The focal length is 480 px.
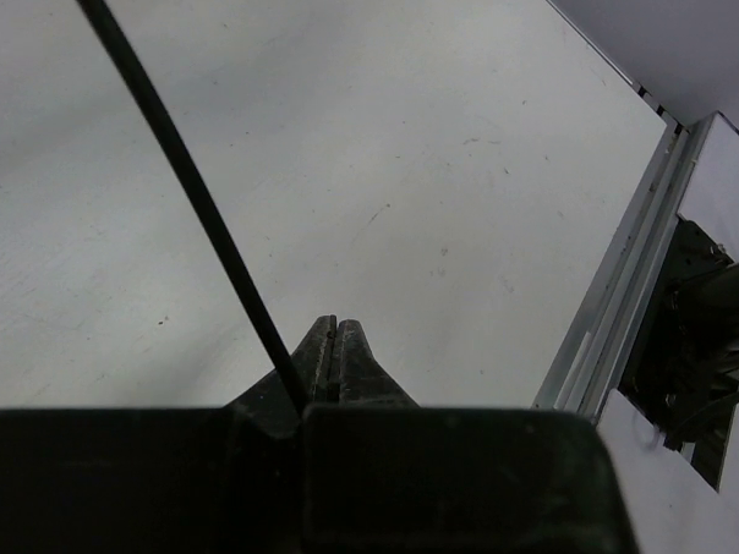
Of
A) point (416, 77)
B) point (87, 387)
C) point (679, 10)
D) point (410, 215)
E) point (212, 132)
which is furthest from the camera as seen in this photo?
point (679, 10)

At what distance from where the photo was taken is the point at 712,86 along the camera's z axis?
52.6cm

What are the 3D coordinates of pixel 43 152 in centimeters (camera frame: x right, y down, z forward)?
(-16.4, -6.3, 23.5)

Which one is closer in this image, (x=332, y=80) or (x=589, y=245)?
(x=332, y=80)

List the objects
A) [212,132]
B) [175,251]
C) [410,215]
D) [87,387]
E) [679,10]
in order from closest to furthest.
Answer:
[87,387] → [175,251] → [212,132] → [410,215] → [679,10]

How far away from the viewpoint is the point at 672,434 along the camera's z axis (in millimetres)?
345

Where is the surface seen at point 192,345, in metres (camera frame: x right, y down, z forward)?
(-0.087, 0.034, 0.234)

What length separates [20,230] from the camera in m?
0.219

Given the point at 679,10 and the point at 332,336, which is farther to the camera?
the point at 679,10

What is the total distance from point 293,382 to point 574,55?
1.637 ft

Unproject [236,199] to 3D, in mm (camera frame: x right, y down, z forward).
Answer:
(-75, -44, 271)

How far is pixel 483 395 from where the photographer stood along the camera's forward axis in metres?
0.296

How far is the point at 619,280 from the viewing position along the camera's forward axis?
0.391 meters

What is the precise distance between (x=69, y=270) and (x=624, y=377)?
35.7cm

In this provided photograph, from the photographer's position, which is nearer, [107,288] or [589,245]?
[107,288]

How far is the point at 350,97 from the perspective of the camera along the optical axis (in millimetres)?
333

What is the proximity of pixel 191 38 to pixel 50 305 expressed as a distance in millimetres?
184

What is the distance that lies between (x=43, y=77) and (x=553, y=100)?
389mm

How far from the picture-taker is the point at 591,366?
34.7 centimetres

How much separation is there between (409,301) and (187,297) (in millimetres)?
129

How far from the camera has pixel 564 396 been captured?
0.326 m

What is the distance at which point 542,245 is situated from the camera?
1.191ft

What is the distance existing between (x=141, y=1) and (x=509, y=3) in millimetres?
335
